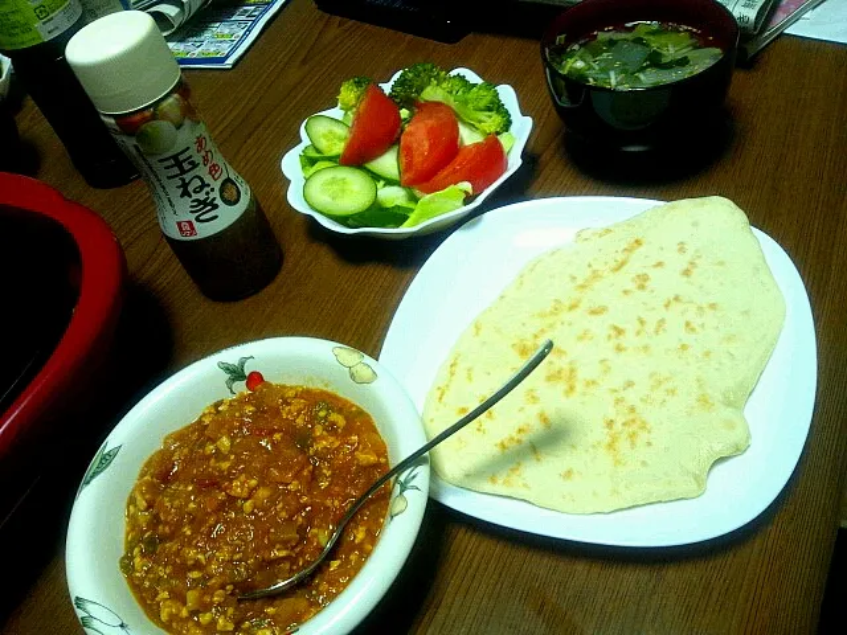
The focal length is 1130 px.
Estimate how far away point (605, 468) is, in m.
0.544
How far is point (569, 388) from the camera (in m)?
0.576
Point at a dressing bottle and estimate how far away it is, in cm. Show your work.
Pixel: (176, 156)
Edges: (99, 19), (253, 291)
Size in the image = √((253 − 99)² + (291 − 19)²) = 313 px
True size ≈ 16.4 cm
Distance from the camera = focal length × true size / size in the image = 1130 × 16.4 / 313 = 59.2 cm
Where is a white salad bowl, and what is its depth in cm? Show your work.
Pixel: (434, 222)
Edges: (291, 204), (527, 138)
Size in the image = √((527 − 291)² + (204 − 138)²) = 245 px
True size ≈ 15.0 cm
Distance from the camera = focal length × true size / size in the image = 1130 × 15.0 / 245 = 69.2 cm
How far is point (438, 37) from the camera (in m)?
0.836
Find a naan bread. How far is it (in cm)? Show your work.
Pixel: (614, 364)
Edges: (455, 483), (762, 255)
Size in the image = √((762 − 455)² + (483 − 255)²) = 382 px
True size ≈ 19.6 cm
Distance from the camera = focal length × true size / size in the image = 1130 × 19.6 / 382 = 58.0 cm
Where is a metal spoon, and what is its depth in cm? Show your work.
Pixel: (402, 467)
Edges: (238, 597), (551, 343)
Size in the image = √((551 − 238)² + (597 − 343)²) = 403 px
True size ≈ 18.1 cm
Distance from the camera = focal length × true size / size in the image = 1130 × 18.1 / 403 = 50.8 cm
